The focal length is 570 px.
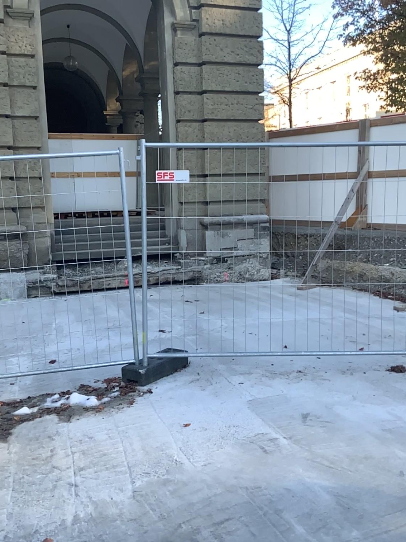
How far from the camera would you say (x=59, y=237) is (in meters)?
4.73

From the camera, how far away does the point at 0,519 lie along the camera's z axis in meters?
2.93

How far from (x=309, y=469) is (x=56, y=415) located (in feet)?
6.46

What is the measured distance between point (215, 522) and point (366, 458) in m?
1.03

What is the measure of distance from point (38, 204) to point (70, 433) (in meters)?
1.89

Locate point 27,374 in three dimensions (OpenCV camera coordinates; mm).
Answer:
(-1489, 875, 4904)

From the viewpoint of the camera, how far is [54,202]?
4.73m

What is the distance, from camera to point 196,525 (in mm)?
2723

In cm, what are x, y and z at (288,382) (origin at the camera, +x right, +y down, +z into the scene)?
(69, 90, 464)

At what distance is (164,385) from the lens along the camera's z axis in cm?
475

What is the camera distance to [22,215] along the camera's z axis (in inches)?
185

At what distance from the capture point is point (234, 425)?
3.84m

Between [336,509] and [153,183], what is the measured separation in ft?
9.59

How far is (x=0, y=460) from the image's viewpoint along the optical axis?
3.58 metres

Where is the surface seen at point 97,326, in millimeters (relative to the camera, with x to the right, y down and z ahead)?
(-917, 476, 4988)

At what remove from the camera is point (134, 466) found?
3.37 metres
